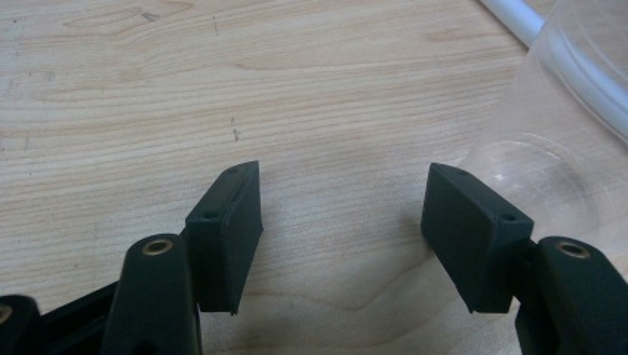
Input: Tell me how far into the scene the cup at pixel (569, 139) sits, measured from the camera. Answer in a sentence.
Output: The depth of the cup at pixel (569, 139) is 0.126 m.
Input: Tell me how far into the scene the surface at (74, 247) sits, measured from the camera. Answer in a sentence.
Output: The depth of the surface at (74, 247) is 0.102 m.
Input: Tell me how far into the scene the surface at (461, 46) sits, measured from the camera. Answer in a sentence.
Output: The depth of the surface at (461, 46) is 0.151 m.
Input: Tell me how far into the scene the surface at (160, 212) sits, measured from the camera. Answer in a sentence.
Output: The depth of the surface at (160, 212) is 0.109 m.
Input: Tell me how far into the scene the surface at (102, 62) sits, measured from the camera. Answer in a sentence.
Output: The depth of the surface at (102, 62) is 0.143 m.
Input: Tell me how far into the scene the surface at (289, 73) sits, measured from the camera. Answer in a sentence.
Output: The depth of the surface at (289, 73) is 0.141 m.
